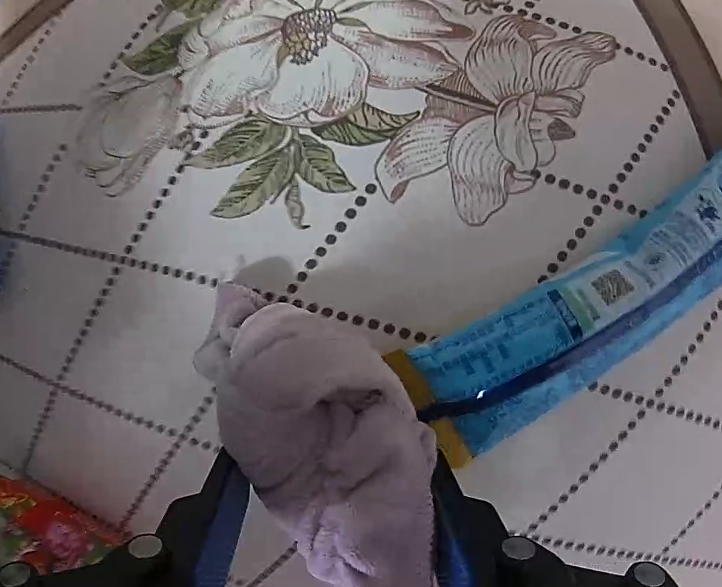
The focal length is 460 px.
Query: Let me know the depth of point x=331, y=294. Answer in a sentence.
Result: From where the picture was taken, point x=331, y=294 is about 5.1 inches away.
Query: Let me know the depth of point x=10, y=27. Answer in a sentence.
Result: From where the picture was taken, point x=10, y=27 is about 5.6 inches away.
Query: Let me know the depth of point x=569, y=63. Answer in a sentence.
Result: From where the picture was taken, point x=569, y=63 is about 4.6 inches away.
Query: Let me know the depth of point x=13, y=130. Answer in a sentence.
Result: From where the picture was taken, point x=13, y=130 is about 5.7 inches away.
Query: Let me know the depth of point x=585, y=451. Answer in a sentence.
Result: From where the picture was taken, point x=585, y=451 is about 4.9 inches away.
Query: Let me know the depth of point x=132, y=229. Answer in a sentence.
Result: From where the picture was taken, point x=132, y=229 is about 5.4 inches away.
